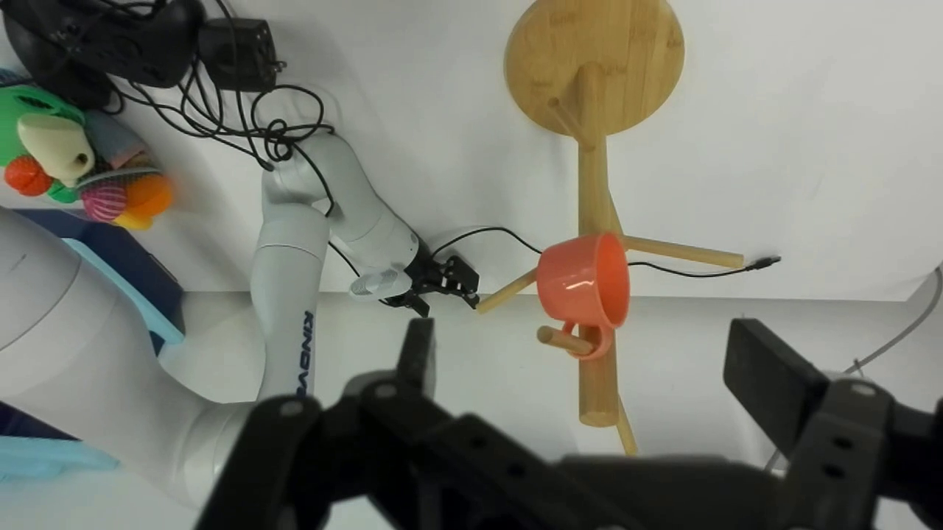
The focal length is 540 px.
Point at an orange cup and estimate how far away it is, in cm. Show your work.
Pixel: (580, 266)
Edge pixels: (543, 306), (629, 289)
Span in pixels = √((629 - 543)² + (306 - 289)²) = 88 px
True span ≈ 5.1 cm
Distance = focal length × true span / span in pixels = 540 × 5.1 / 88 = 31.3 cm
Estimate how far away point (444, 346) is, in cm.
81.1
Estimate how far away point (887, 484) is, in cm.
11.2
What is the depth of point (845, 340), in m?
0.736
